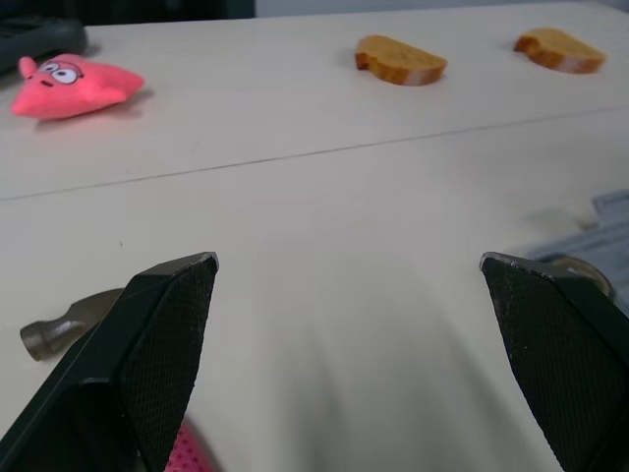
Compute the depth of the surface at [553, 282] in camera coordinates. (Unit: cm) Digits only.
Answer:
7.4
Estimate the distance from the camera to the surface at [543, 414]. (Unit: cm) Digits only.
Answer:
7.5
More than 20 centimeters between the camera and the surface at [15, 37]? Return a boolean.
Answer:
true
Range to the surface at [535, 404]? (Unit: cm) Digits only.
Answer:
7.7
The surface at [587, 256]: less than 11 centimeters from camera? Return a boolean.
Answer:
false
